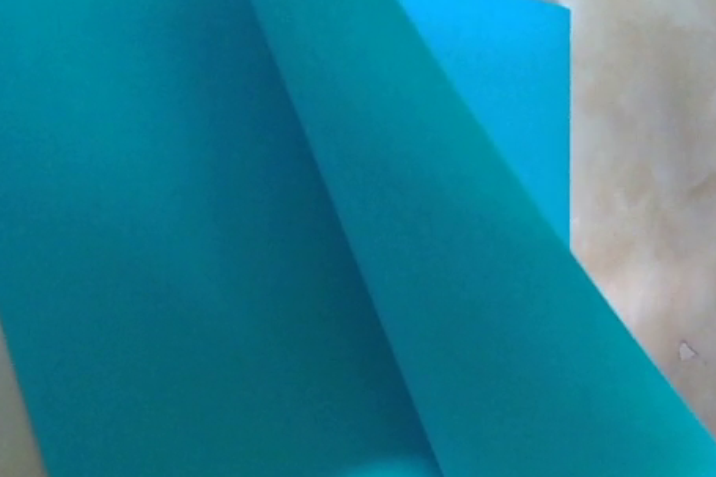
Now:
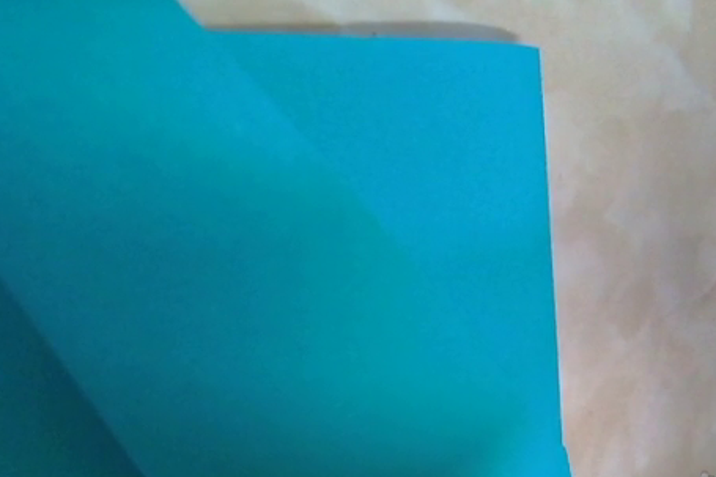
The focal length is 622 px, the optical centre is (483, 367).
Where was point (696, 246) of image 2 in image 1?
[689, 143]
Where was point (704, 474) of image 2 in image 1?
[684, 343]
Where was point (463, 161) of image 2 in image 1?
[520, 29]
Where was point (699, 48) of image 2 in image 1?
out of view
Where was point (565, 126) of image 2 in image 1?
[593, 21]
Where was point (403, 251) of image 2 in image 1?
[475, 86]
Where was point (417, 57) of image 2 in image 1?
out of view
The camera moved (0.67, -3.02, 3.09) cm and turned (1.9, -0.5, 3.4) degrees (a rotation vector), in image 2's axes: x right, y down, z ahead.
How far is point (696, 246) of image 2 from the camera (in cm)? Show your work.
Same point in image 1: (689, 143)
Lens distortion: small
Without the rotation = (689, 143) rotated by (-1.9, 0.5, -3.4) degrees = (680, 154)
Shift in y = 154 - 246 = -92 px
Pixels from centre = 154 - 367 = -213 px
Depth = (focal length * move down - pixels from centre * move ahead) / shift = (622 * (-3.02) - (-213) * 3.09) / (-92) = (-1878.44 - (-658.17)) / (-92) = -1220.27 / (-92) = 13.3 cm
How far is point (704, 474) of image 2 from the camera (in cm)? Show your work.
Same point in image 1: (684, 343)
Lens distortion: small
Without the rotation = (684, 343) rotated by (-1.9, 0.5, -3.4) degrees = (689, 352)
Shift in y = 352 - 474 = -122 px
Pixels from centre = 352 - 367 = -15 px
Depth = (focal length * move down - pixels from centre * move ahead) / shift = (622 * (-3.02) - (-15) * 3.09) / (-122) = (-1878.44 - (-46.35)) / (-122) = -1832.09 / (-122) = 15.0 cm
